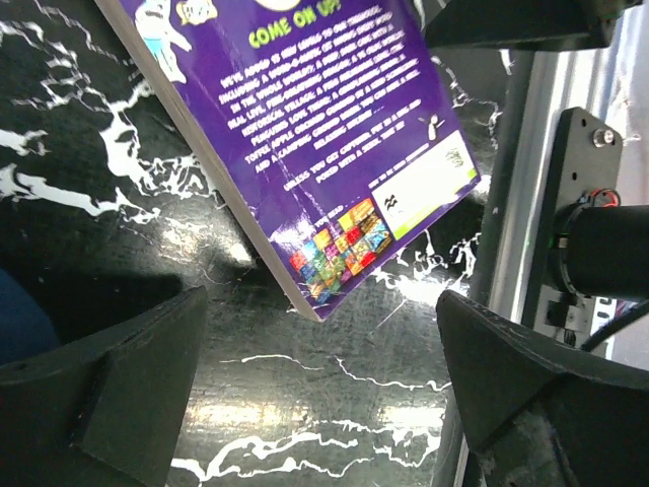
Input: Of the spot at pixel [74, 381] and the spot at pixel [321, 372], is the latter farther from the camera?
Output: yes
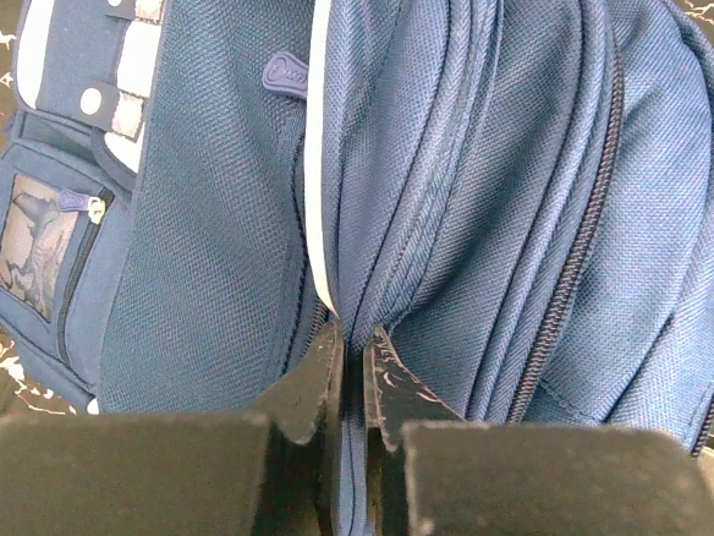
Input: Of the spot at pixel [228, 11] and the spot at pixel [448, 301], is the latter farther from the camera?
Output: no
